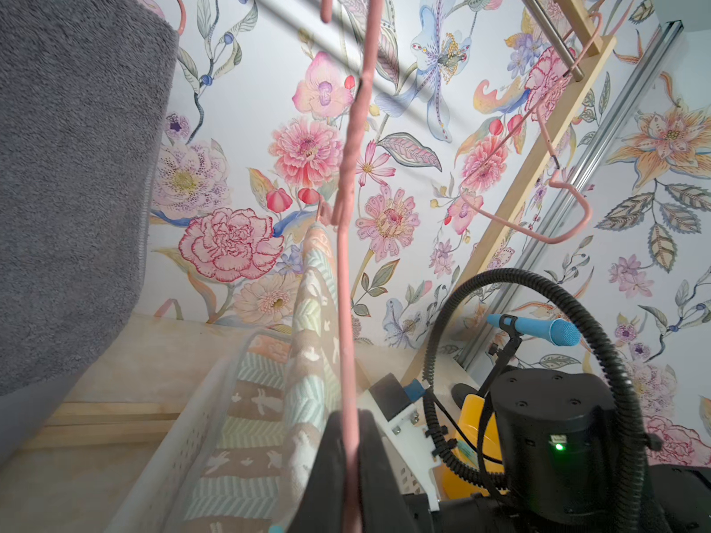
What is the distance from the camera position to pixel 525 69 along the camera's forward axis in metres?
0.602

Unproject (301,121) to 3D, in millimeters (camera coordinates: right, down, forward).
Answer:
(-85, -213, 464)

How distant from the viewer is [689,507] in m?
0.177

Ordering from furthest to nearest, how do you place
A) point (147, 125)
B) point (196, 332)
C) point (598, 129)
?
point (598, 129) > point (196, 332) > point (147, 125)

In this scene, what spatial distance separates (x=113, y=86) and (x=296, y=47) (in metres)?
0.258

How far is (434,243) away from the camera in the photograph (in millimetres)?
700

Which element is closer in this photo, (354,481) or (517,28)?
(354,481)

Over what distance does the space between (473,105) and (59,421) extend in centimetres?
73.7

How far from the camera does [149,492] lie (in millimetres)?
206

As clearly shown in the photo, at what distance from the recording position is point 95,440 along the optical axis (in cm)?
30.5

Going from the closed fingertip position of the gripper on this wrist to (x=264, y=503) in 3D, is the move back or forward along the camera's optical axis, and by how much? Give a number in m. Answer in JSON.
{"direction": "forward", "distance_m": 0.153}

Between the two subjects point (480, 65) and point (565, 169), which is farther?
point (565, 169)

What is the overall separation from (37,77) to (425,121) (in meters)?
0.516

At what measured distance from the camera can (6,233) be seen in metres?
0.229

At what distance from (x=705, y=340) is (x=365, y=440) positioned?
0.841 meters

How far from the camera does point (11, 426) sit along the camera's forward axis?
0.243 meters

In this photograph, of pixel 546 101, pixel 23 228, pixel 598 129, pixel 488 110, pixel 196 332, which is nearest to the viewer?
pixel 23 228

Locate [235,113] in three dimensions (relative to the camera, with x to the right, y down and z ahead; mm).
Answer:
(-172, -206, 423)

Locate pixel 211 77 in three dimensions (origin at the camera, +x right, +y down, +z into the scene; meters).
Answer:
(-0.193, -0.237, 0.393)

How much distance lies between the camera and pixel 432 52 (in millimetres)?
507

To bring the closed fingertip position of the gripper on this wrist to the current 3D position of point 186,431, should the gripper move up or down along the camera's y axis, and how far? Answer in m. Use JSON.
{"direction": "down", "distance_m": 0.082}

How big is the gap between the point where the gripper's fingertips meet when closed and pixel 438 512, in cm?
16.3

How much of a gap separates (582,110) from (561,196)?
0.199m

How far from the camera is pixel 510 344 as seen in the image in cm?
67.5

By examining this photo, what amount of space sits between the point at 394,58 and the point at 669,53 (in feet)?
2.427

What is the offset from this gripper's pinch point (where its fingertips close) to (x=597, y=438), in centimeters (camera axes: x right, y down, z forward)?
(12.5, 3.4, 5.9)

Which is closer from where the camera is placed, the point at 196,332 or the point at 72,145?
the point at 72,145
